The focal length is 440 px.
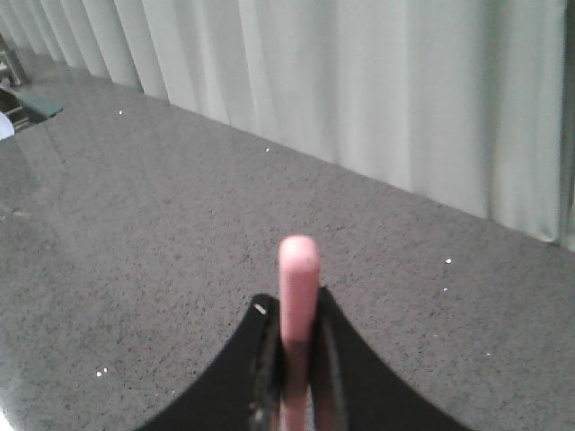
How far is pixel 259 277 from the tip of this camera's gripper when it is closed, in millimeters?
453

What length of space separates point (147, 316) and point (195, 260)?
0.323 ft

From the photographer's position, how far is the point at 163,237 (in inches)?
25.39

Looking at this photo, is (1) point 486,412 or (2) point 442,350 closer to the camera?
(1) point 486,412

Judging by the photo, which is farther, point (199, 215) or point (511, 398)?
point (199, 215)

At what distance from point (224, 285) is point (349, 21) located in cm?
38.0

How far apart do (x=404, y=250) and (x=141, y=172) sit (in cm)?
47.7

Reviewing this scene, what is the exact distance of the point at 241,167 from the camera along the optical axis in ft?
2.534

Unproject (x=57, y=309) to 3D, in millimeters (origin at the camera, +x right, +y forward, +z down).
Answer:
(-284, 557, 130)

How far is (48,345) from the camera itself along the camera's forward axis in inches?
20.27

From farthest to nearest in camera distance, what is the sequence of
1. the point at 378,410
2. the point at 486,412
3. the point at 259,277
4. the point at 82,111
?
the point at 82,111
the point at 259,277
the point at 486,412
the point at 378,410

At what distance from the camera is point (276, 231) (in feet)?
2.075

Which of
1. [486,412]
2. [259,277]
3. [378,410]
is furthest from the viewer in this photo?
[259,277]

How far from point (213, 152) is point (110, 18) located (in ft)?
1.468

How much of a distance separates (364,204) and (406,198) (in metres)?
0.064

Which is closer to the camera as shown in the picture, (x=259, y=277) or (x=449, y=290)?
(x=449, y=290)

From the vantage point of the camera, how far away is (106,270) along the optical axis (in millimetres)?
603

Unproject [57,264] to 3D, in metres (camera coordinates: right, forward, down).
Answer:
(-0.316, 0.622, 0.083)

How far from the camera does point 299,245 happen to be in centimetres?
9.1

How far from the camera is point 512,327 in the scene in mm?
476

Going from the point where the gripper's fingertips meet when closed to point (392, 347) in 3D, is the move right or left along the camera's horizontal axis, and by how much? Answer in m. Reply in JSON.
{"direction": "right", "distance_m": 0.111}

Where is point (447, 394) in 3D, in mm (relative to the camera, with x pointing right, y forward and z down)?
(156, 425, 181)

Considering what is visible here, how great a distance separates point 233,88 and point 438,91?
1.334 feet

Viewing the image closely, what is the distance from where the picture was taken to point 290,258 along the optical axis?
0.295ft

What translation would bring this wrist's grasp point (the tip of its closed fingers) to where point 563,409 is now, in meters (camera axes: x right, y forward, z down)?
(0.251, 0.288, 0.154)

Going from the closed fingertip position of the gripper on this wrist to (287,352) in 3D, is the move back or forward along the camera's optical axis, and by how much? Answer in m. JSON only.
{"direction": "back", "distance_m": 0.026}

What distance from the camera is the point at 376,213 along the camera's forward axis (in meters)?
0.644
